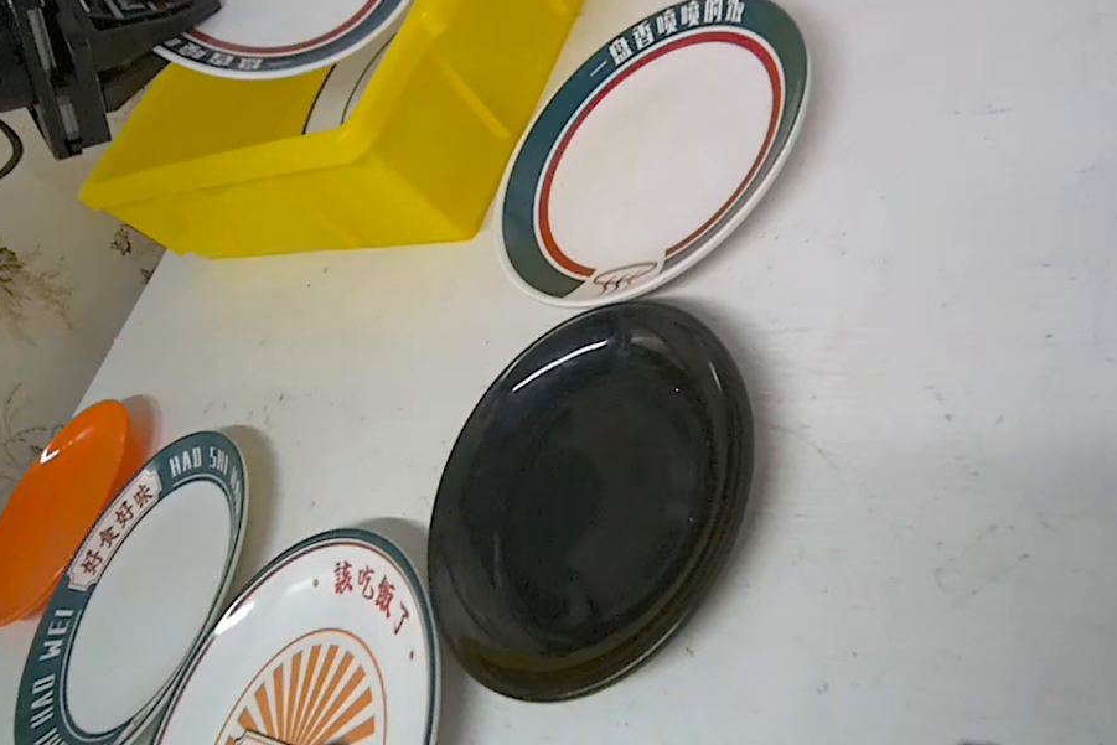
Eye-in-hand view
Question: i want the lettered plate at 649,160 where the green-rimmed white plate at 120,631 is. how far left/right, up/down and forward/back in camera terms? Use inches. Positive means right and up and forward.
Answer: [-11.7, -9.4, +1.9]

Question: The lettered plate at 649,160 doesn't move. Which direction in the frame, up or down, does the black plate at 599,465 have to travel to reach it?
Answer: up

Question: Is the lettered plate at 649,160 sitting left or right of the yellow plastic bin at 220,176 in the photo?
Answer: right

